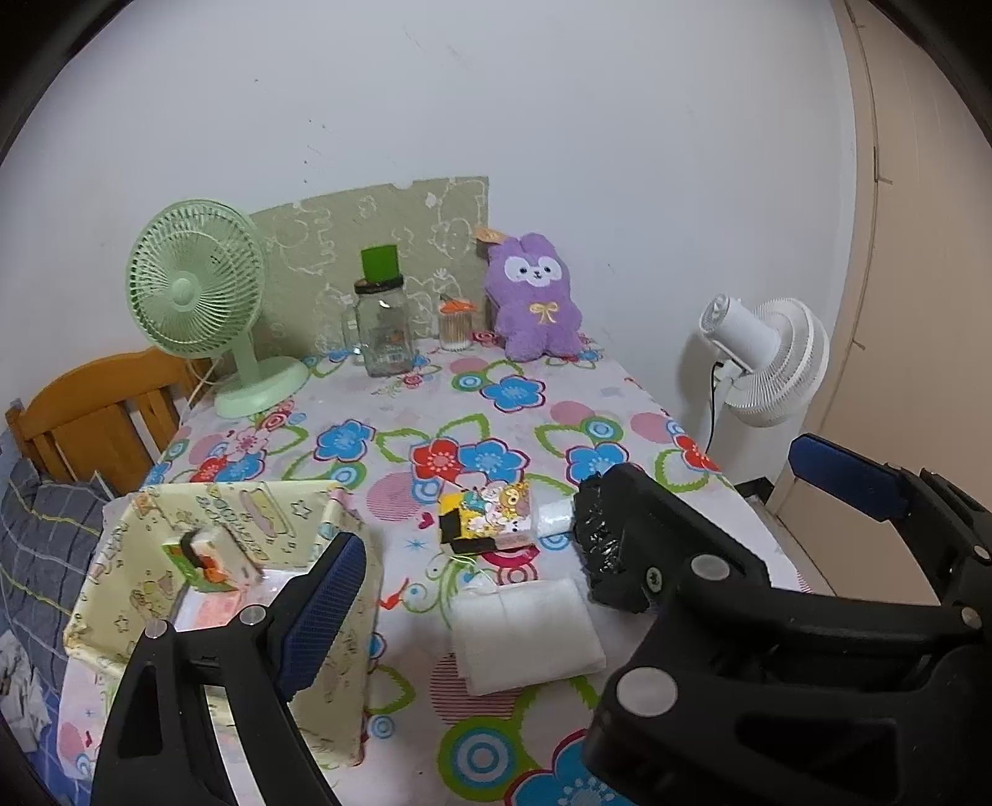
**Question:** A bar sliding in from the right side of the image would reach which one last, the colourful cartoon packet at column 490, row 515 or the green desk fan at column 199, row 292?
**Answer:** The green desk fan.

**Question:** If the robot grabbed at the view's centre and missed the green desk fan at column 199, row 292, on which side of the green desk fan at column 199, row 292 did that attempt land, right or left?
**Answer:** Right.

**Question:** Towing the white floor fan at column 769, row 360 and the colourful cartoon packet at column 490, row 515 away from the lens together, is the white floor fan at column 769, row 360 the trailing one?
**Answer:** No.

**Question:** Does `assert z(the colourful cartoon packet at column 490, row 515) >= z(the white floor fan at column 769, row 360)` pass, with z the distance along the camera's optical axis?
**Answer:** No.

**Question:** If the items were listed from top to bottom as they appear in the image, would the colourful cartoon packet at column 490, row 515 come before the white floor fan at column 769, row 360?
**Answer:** No.

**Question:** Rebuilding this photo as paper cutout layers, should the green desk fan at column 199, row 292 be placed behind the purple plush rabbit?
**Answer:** No.

